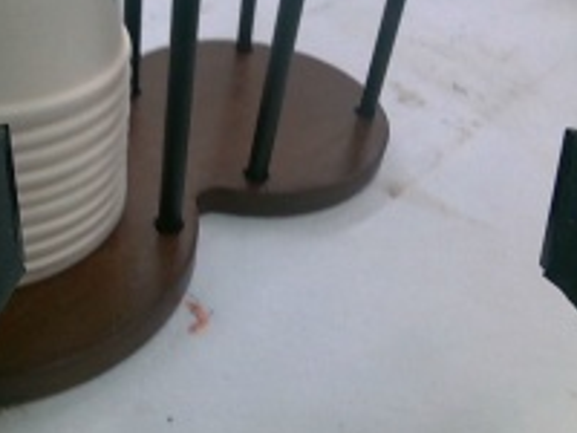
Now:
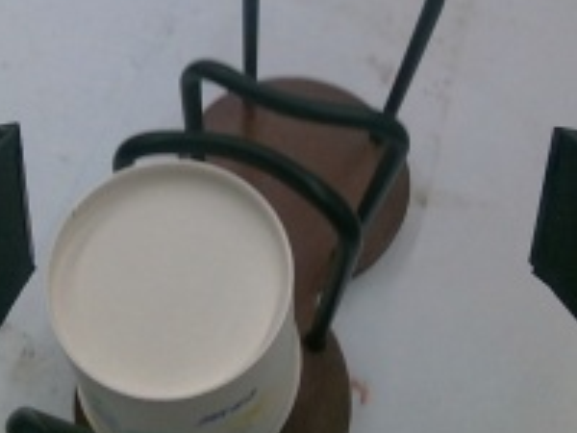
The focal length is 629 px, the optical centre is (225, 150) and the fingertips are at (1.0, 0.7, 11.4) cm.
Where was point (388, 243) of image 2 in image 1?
[325, 205]
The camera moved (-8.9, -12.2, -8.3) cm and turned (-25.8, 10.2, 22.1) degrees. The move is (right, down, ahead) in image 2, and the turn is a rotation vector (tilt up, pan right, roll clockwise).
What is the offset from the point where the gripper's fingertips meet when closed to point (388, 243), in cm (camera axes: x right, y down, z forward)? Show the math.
In image 1: (325, 205)
Lens distortion: small
With the camera's turn undone = (325, 205) rotated by (25.8, -10.2, -22.1) degrees = (173, -104)
Parallax in y = -104 − 243 = -347 px
Pixels from centre = -104 − 150 = -254 px
Depth = (focal length × move down − pixels from centre × move ahead) ÷ parallax = (629 × (-12.2) − (-254) × (-8.3)) ÷ (-347) = (-7673.8 − 2108.2) ÷ (-347) = -9782 ÷ (-347) = 28.2 cm
Right of the camera = (x − centre x) × depth ÷ focal length = (388 − 225) × 28.2 ÷ 629 = 7.3 cm
Down from the camera = (y − centre y) × depth ÷ focal length = (243 − 150) × 28.2 ÷ 629 = 4.2 cm
Offset = (right, down, depth) − fingertips = (7.3, 4.2, 28.2) − (1.0, 0.7, 11.4) = (6.3, 3.5, 16.8) cm
Would the fingertips close on that exact spot? no
